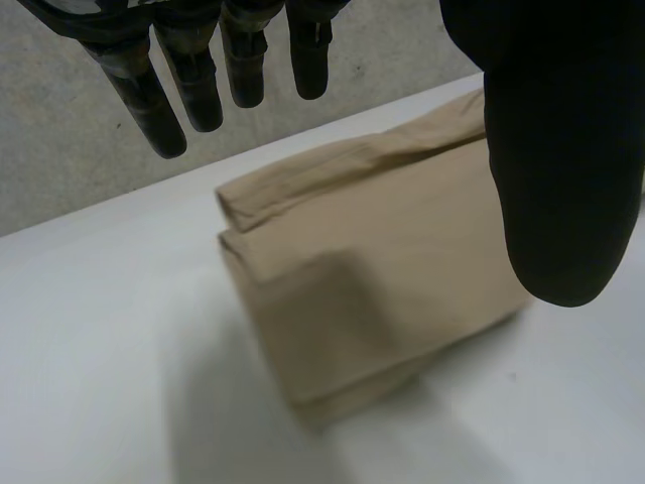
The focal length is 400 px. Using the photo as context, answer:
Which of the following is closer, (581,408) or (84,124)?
(581,408)

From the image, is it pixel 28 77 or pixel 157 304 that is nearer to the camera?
pixel 157 304

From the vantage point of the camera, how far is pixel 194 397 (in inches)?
10.01

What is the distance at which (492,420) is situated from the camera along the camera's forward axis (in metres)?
0.226

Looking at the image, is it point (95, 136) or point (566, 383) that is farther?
point (95, 136)

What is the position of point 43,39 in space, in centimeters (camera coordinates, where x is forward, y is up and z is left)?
(52.7, 27.6, 37.5)

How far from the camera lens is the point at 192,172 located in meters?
0.638

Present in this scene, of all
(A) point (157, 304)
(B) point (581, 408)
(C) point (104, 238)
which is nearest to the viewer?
(B) point (581, 408)

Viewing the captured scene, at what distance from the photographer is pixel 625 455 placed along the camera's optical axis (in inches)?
8.00

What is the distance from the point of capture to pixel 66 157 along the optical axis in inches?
23.02

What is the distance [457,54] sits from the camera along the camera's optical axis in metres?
0.805

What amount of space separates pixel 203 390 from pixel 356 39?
0.660 m

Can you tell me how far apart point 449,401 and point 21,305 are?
374 millimetres

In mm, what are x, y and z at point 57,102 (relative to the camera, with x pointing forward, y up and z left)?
(557, 203, 377)

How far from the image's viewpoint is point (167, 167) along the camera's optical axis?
0.649 meters

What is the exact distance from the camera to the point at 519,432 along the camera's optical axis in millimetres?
220

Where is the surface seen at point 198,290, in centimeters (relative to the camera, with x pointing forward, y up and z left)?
(34.0, -3.9, 10.8)

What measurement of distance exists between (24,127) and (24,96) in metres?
0.042

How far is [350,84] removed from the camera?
732 mm

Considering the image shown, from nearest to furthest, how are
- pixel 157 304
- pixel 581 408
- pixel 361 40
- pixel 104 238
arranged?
pixel 581 408, pixel 157 304, pixel 104 238, pixel 361 40

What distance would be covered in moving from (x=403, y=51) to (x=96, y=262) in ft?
2.131

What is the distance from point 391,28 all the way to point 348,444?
727 millimetres

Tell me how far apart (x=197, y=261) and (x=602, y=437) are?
1.062 feet
